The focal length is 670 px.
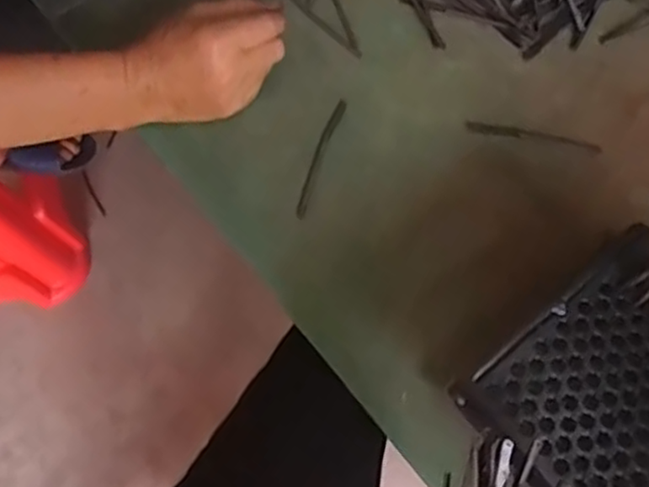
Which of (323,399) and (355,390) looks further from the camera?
(323,399)

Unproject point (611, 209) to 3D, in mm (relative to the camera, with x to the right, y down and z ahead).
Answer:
(198, -24, 461)

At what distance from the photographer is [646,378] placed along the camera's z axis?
1.155 ft

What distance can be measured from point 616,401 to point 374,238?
0.185 metres

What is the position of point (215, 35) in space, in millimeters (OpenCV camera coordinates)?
(-72, -137, 442)

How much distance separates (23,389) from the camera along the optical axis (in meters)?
1.087

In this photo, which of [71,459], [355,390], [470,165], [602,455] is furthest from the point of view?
[71,459]

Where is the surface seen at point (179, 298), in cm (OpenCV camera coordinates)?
(-22.6, 8.5, 105.6)

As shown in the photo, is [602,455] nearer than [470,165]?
Yes

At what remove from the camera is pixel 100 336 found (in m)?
1.041

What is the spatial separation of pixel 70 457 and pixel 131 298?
0.245 metres

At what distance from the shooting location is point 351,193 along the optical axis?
1.552 ft

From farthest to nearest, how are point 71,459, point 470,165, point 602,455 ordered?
point 71,459 → point 470,165 → point 602,455

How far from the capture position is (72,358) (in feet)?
3.367

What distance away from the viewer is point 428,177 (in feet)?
1.560

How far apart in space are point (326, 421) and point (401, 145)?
214mm

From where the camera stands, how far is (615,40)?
0.513 metres

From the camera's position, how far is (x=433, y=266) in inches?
18.03

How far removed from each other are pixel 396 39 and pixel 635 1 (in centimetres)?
19.2

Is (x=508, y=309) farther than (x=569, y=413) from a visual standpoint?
Yes

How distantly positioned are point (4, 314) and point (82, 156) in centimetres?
28.0

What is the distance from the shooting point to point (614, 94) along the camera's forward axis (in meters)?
0.496

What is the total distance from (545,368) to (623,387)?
41 mm
